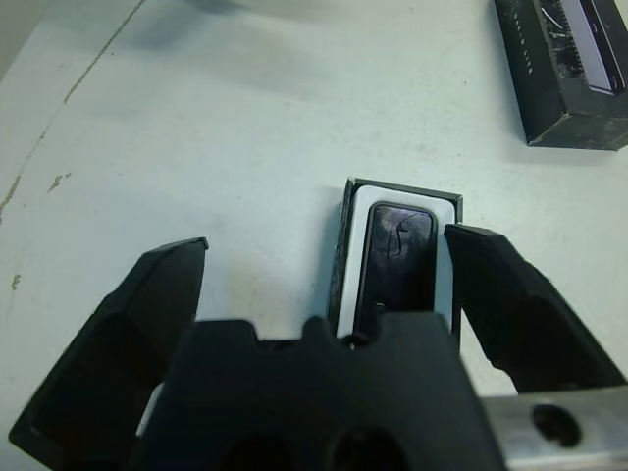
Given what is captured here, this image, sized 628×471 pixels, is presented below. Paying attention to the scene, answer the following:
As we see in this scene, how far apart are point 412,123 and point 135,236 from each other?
0.148 meters

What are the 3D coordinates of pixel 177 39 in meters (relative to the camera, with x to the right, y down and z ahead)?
(-0.082, -0.118, 0.160)

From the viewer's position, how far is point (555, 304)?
0.222 ft

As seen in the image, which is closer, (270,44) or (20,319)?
(20,319)

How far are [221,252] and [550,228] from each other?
16.0cm

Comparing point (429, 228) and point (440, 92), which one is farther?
point (440, 92)

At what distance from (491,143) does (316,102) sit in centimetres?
9.4

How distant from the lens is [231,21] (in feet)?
0.540

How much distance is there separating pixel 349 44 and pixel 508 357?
0.172m

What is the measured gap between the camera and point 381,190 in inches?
4.47

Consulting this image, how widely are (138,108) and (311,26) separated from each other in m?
0.105

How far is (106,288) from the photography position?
128 mm

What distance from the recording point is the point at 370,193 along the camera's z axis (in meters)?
0.113

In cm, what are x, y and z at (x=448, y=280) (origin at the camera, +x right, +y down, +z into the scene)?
(4.6, 1.0, 10.7)

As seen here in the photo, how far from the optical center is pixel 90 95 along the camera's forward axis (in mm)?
150

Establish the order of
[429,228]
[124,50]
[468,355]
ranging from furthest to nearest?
[124,50] → [468,355] → [429,228]

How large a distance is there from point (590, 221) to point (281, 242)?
0.506 feet

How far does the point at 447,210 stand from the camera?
113 mm

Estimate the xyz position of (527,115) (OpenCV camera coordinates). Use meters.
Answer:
(0.107, -0.072, 0.152)

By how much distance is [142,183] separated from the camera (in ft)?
0.460

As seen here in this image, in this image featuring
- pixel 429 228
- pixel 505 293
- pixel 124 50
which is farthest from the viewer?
pixel 124 50

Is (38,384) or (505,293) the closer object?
(505,293)

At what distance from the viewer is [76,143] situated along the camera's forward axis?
0.472 feet
